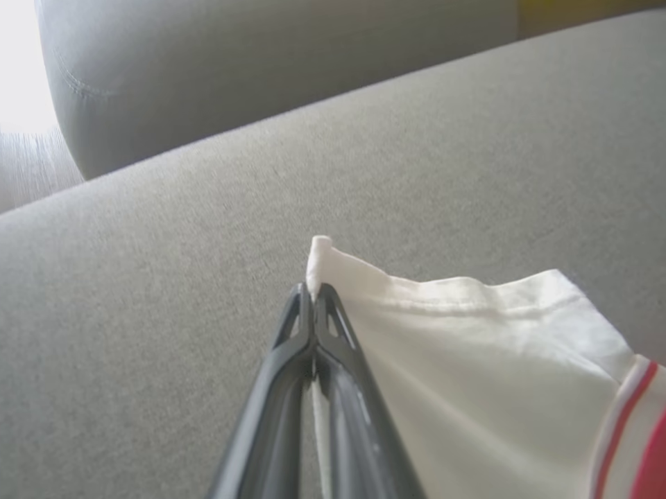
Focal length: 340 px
Query: Please tell me the depth of the point at <149, 426> as seen from the camera. Use a full sentence.
Result: The distance between the lens and the point at <149, 426> is 12.3 centimetres.
Query: Can you tell how far the point at <236, 199> is from the camera? Use a full sentence.
Result: The estimated depth of the point at <236, 199> from the camera is 18.4 centimetres.
Query: The point at <11, 290> and the point at <236, 199>: distance? Use a full sentence.
Result: The direct distance between the point at <11, 290> and the point at <236, 199> works out to 12.1 centimetres.
